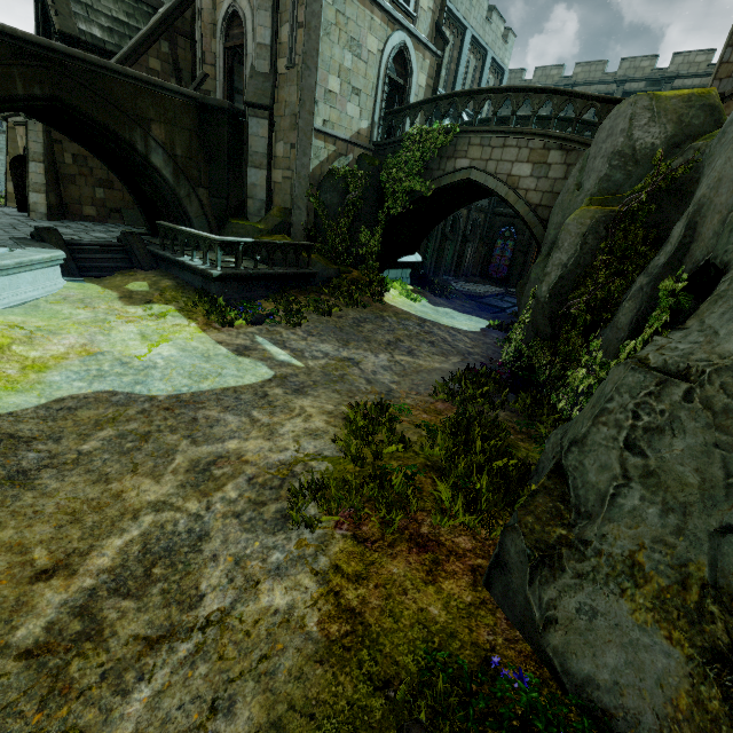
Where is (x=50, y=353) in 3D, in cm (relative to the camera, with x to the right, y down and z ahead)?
(-595, -25, 691)

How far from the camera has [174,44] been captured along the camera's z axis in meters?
17.5

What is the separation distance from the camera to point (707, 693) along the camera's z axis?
2.13 metres

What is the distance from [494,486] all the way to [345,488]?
182 centimetres

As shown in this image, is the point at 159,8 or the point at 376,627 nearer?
the point at 376,627

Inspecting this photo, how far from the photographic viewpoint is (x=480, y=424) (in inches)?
255

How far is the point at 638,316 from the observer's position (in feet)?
20.2

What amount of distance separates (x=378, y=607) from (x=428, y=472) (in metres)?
2.02

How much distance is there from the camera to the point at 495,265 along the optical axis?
34250 millimetres

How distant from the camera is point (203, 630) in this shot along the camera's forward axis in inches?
130

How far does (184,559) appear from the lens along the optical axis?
3883mm

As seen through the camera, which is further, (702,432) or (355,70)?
(355,70)

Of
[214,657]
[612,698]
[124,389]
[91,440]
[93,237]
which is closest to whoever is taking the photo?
[612,698]

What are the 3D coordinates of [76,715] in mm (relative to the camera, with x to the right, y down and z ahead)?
(-2160, 2594, 2727)

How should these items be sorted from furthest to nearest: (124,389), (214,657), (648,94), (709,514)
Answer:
(648,94)
(124,389)
(214,657)
(709,514)

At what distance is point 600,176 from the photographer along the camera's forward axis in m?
8.66

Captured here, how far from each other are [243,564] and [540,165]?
13637 millimetres

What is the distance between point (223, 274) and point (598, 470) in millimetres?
10367

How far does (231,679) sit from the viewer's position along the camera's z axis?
2902 millimetres

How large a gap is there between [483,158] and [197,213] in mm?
10435

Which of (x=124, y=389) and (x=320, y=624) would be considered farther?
(x=124, y=389)

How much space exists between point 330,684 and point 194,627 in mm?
1437

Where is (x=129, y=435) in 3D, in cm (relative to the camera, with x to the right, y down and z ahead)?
(-347, 102, 538)
